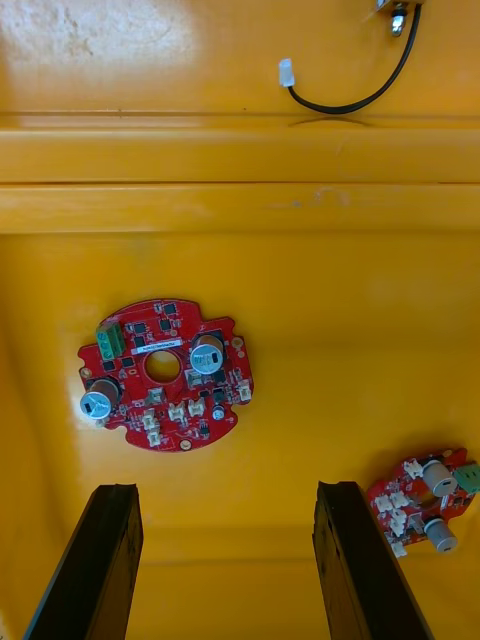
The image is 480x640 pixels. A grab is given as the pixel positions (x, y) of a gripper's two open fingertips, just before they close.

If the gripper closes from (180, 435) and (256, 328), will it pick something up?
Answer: No

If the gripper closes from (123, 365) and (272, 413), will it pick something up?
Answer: No

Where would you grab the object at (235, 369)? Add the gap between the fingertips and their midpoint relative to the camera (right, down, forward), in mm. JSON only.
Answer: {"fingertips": [[199, 319], [202, 449]], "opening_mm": 90, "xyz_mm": [-17, 45, 223]}

